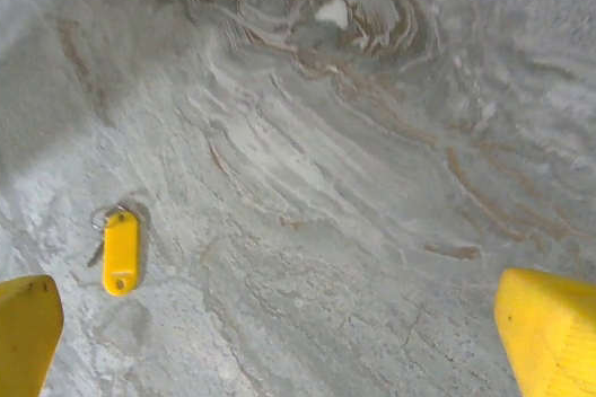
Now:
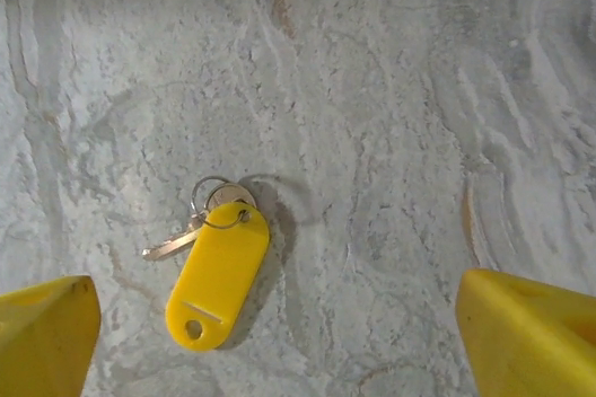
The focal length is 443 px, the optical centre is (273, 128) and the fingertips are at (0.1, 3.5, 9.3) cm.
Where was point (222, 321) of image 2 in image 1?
[131, 273]
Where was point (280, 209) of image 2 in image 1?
[138, 205]
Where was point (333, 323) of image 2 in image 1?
[179, 241]
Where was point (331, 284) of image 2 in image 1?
[172, 225]
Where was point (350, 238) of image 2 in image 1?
[172, 199]
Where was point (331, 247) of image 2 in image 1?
[165, 208]
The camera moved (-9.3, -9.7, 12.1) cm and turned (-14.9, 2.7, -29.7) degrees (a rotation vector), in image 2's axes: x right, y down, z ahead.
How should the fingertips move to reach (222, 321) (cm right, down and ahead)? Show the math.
Same point in image 1: (131, 273)
Lens distortion: small
With the camera's turn undone = (131, 273) rotated by (14.9, -2.7, 29.7) degrees = (88, 67)
Disparity in y = 67 - 321 = -254 px
Pixels from centre = 67 - 128 = -61 px
Depth = (focal length × move down - pixels from centre × move ahead) / disparity = (443 × (-9.7) - (-61) × 12.1) / (-254) = (-4297.1 - (-738.1)) / (-254) = -3559 / (-254) = 14.0 cm
Right of the camera = (x - centre x) × depth / focal length = (222 - 273) × 14.0 / 443 = -1.6 cm
Down from the camera = (y - centre y) × depth / focal length = (321 - 128) × 14.0 / 443 = 6.1 cm
From the fingertips = (right, down, depth) - fingertips = (-1.6, 6.1, 14.0) - (0.1, 3.5, 9.3) = (-1.7, 2.6, 4.7) cm
Would closing now pinch that exact spot? no
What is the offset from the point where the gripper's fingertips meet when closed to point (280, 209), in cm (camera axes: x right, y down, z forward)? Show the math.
Same point in image 1: (138, 205)
Lens distortion: small
With the camera's turn undone = (138, 205) rotated by (14.9, -2.7, 29.7) degrees = (123, 10)
Disparity in y = 10 - 209 = -199 px
Pixels from centre = 10 - 128 = -118 px
Depth = (focal length × move down - pixels from centre × move ahead) / disparity = (443 × (-9.7) - (-118) × 12.1) / (-199) = (-4297.1 - (-1427.8)) / (-199) = -2869.3 / (-199) = 14.4 cm
Right of the camera = (x - centre x) × depth / focal length = (280 - 273) × 14.4 / 443 = 0.2 cm
Down from the camera = (y - centre y) × depth / focal length = (209 - 128) × 14.4 / 443 = 2.6 cm
From the fingertips = (right, down, depth) - fingertips = (0.2, 2.6, 14.4) - (0.1, 3.5, 9.3) = (0.1, -0.9, 5.1) cm
Would closing now pinch that exact spot? no
